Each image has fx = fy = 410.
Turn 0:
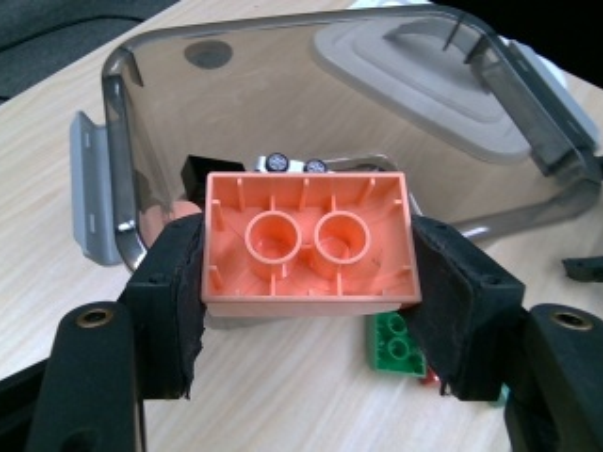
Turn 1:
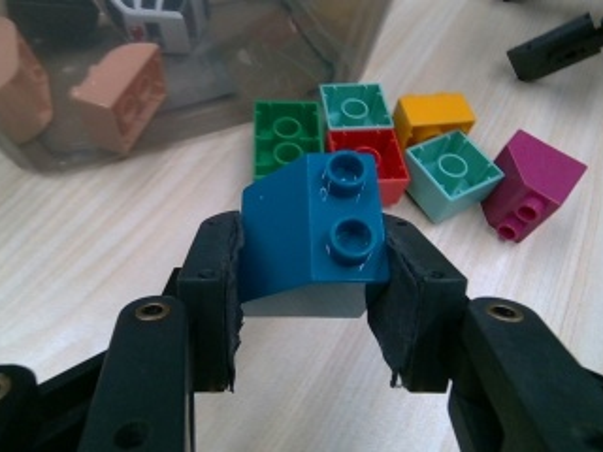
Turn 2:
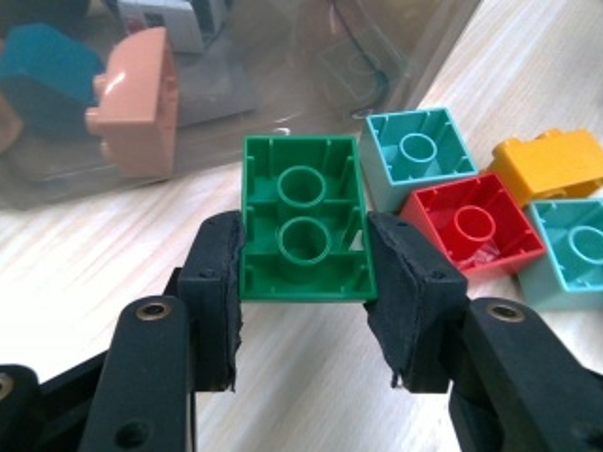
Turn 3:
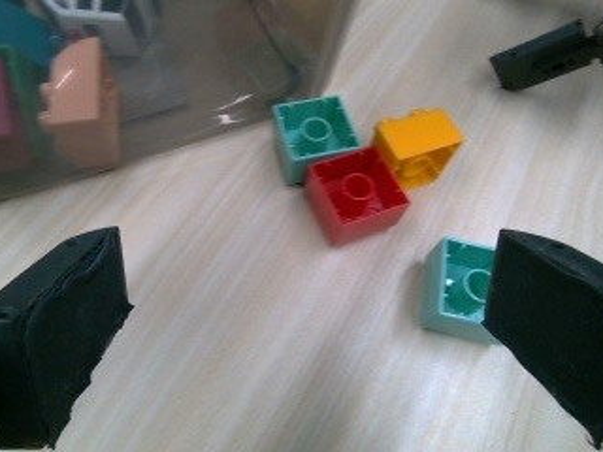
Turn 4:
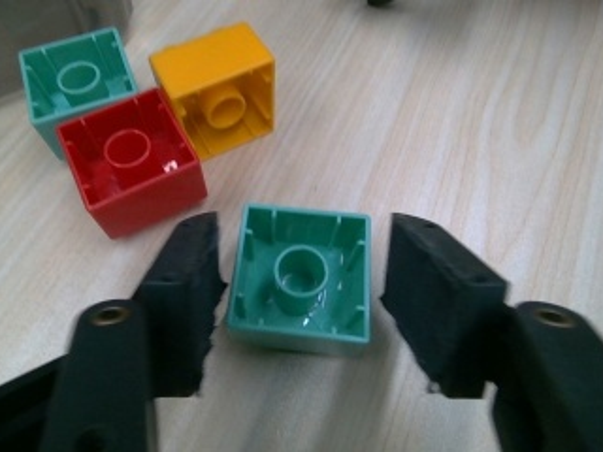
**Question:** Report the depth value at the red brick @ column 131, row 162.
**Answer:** 119 mm.

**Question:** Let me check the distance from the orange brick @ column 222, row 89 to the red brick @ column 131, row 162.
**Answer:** 35 mm.

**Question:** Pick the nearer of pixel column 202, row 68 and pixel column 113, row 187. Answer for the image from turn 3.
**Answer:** Pixel column 202, row 68.

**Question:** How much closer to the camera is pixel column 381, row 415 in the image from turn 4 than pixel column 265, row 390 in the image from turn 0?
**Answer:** 157 mm.

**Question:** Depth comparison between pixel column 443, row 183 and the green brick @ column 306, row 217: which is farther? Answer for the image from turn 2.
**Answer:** Pixel column 443, row 183.

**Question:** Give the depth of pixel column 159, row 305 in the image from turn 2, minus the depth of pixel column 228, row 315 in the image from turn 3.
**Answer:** -93 mm.

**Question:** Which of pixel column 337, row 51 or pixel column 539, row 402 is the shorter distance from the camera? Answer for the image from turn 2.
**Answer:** Pixel column 539, row 402.

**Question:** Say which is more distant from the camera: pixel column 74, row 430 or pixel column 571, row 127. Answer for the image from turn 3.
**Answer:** Pixel column 571, row 127.

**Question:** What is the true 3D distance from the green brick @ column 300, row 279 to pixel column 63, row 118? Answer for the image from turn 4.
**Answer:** 83 mm.

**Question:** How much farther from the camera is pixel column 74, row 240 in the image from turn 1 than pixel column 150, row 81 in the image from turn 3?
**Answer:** 30 mm.

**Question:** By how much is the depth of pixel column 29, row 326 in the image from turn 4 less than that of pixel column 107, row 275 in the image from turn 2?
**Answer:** 34 mm.

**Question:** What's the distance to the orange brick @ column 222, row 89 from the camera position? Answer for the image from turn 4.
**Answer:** 119 mm.

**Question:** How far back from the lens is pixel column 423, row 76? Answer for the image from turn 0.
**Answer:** 305 mm.

